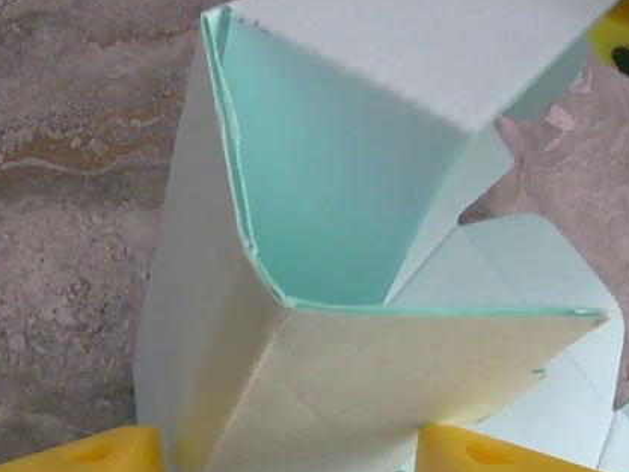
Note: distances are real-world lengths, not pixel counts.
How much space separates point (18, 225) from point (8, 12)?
0.075 m

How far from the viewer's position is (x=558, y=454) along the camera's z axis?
234mm

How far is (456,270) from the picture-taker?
250mm

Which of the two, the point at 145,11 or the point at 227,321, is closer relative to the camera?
the point at 227,321

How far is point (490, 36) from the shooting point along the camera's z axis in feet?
0.284

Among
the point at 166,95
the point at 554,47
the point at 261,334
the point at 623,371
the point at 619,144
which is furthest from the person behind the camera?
the point at 619,144

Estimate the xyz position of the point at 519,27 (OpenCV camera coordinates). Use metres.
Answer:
(0.031, -0.032, 0.091)

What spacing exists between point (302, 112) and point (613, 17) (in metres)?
0.114

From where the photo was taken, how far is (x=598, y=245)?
0.334m

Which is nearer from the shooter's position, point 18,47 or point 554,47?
point 554,47

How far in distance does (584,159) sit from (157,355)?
33.6cm

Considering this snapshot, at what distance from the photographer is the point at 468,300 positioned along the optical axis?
24.5 cm

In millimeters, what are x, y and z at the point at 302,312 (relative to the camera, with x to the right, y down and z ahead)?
(-1, 8, 60)

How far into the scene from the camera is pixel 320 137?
77 millimetres

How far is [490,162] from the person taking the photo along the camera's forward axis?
0.304m

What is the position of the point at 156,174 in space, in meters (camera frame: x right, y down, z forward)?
(-0.050, -0.019, 0.184)

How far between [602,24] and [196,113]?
119 mm

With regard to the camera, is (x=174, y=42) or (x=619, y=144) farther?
(x=619, y=144)

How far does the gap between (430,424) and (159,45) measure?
17.1 cm

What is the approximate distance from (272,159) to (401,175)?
0.019 meters

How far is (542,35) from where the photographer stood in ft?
0.299

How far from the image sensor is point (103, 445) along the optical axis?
0.080 metres

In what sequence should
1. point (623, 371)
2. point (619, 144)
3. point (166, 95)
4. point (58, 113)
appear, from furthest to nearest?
point (619, 144), point (623, 371), point (166, 95), point (58, 113)
